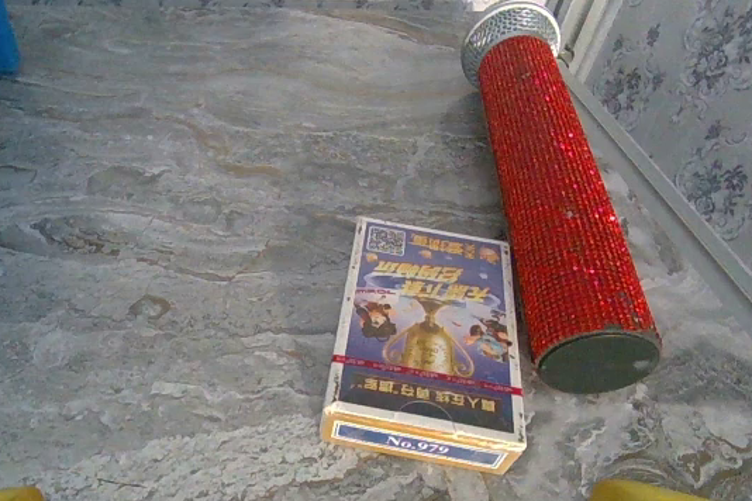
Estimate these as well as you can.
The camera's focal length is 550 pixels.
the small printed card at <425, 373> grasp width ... 0.058 meters
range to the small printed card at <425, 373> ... 0.171 meters
